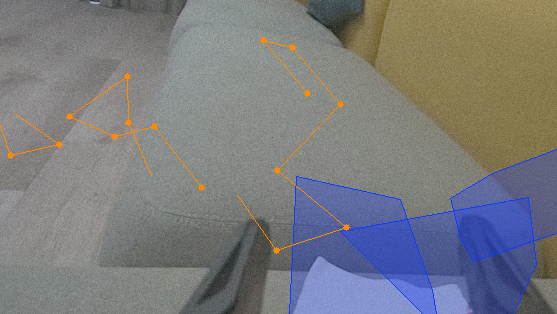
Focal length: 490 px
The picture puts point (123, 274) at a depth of 16in.
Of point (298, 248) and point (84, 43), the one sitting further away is point (84, 43).
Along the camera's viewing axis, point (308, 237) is 22in out.
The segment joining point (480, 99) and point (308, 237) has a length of 21in.
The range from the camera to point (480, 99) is 35in.
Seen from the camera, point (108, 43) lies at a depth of 100in.
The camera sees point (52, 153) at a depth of 54in.
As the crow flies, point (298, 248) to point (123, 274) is 8in.
